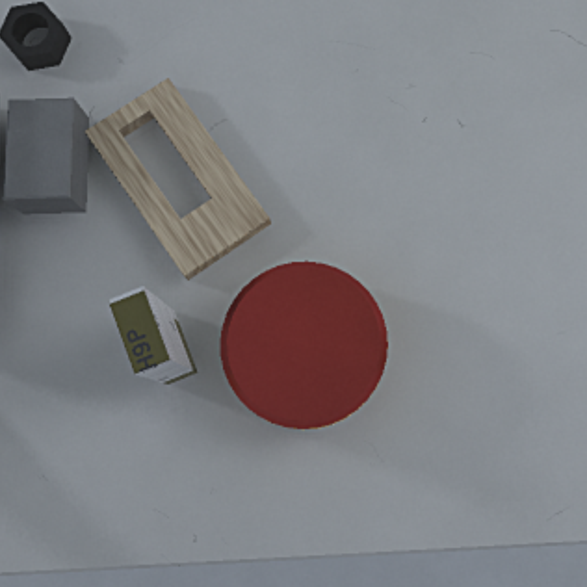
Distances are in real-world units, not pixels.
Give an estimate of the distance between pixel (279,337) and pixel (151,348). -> 2.7 inches.
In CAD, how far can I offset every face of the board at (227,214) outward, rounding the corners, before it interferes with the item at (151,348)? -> 0.7 inches.
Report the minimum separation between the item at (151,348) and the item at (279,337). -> 0.7 inches.
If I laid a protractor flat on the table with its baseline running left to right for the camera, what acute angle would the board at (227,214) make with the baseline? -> 55°.
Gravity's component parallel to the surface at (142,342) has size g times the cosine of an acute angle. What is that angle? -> 90°.
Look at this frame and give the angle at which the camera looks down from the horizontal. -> 80°.
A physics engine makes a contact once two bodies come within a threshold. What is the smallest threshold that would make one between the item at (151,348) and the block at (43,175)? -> 2.8 inches.
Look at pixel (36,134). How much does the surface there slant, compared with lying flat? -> 0°.
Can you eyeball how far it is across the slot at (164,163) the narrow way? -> 0.8 inches.
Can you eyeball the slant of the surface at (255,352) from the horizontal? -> 0°.
